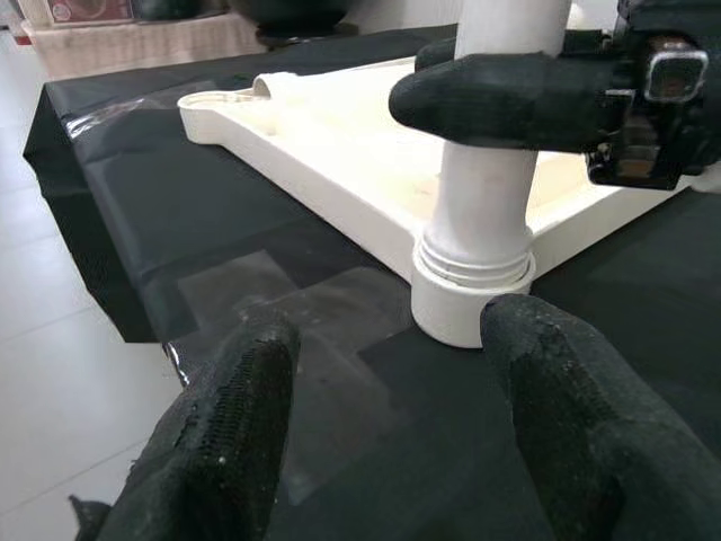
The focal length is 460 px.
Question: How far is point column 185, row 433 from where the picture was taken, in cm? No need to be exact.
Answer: It's 6 centimeters away.

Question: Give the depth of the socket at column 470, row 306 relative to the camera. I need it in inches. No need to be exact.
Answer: 8 inches, roughly.

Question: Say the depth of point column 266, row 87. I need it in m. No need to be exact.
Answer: Estimated at 0.42 meters.

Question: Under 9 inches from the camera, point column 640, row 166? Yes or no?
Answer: Yes

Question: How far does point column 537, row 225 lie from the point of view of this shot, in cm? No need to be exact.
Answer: Estimated at 23 centimeters.

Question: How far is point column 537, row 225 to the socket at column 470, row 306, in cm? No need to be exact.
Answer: 6 centimeters or so.

